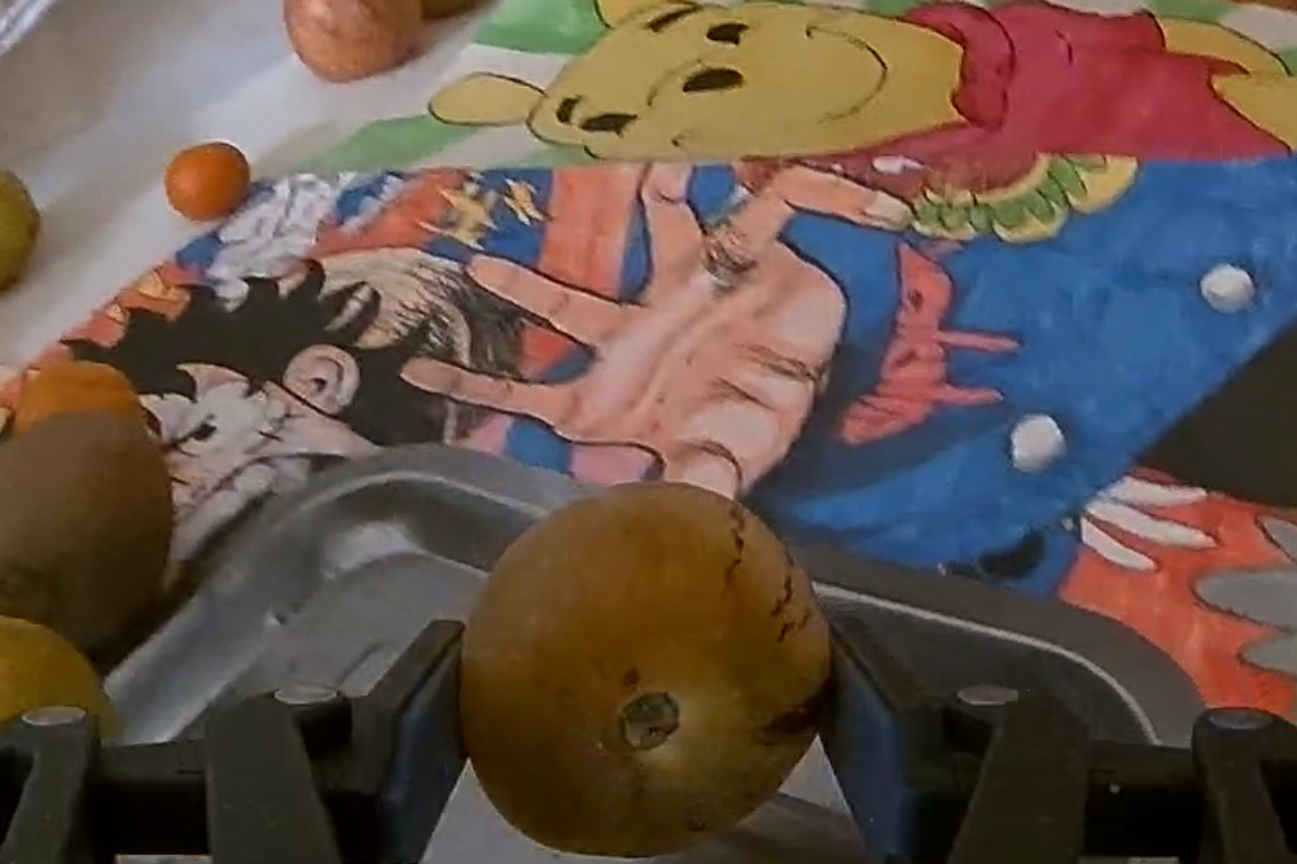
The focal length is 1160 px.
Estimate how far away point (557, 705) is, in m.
0.117
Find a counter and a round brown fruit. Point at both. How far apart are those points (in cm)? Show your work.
Counter: at (88, 124), depth ≈ 48.3 cm
Round brown fruit: at (643, 666), depth ≈ 11.7 cm
Difference in the image plane ≈ 29.6 cm
Depth difference = 48.3 - 11.7 = 36.6 cm
Straight-line distance = sqrt(difference in the image plane^2 + depth difference^2) = sqrt(29.6^2 + 36.6^2) = 47.1 cm
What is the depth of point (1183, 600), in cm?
18.2
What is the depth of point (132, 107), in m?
0.499
